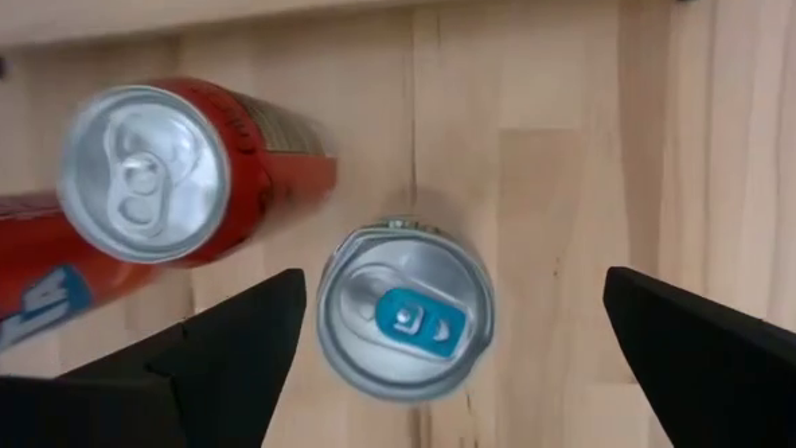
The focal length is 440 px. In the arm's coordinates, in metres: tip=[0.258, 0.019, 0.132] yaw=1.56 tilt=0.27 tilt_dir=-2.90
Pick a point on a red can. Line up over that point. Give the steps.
Red can: at (153, 191)
Going straight down, the gripper lands at: (460, 273)
Offset right in the image ≈ -0.091 m
Offset up in the image ≈ 0.020 m
Image right, in the arm's axes = (cos(yaw), sin(yaw)) = (cos(1.56), sin(1.56)) = (0.011, 1.000)
Image up, in the arm's axes = (-sin(yaw), cos(yaw)) = (-1.000, 0.011)
Move = offset right * image right + offset up * image up = -0.091 * (0.011, 1.000) + 0.020 * (-1.000, 0.011) = (-0.021, -0.091) m
Target = tip + move = (0.258, 0.019) + (-0.021, -0.091) = (0.237, -0.072) m
Distance to move = sqrt((-0.021)^2 + (-0.091)^2) = 0.093 m
Lined up to begin with (within 0.02 m)? 0.093 >= 0.02, so no
